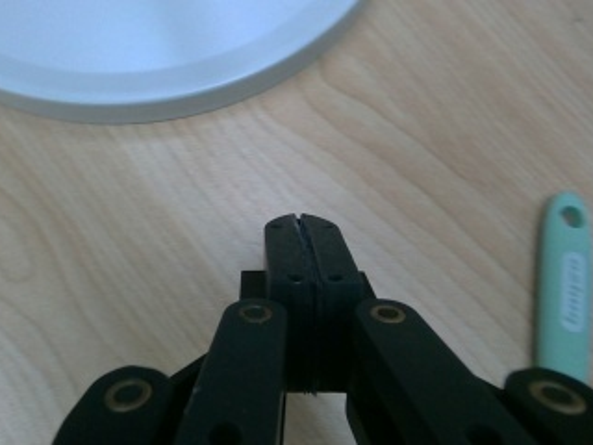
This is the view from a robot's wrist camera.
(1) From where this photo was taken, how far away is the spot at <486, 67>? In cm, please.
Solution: It's roughly 15.5 centimetres from the lens.
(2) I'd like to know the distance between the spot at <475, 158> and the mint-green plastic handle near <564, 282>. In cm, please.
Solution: Roughly 4.8 centimetres.
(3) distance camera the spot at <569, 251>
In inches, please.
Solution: Depth: 5.3 inches.
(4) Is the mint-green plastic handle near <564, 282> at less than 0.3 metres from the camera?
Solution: yes
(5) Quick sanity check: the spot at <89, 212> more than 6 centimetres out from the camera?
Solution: yes
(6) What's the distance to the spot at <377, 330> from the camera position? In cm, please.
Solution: About 6.7 centimetres from the camera.
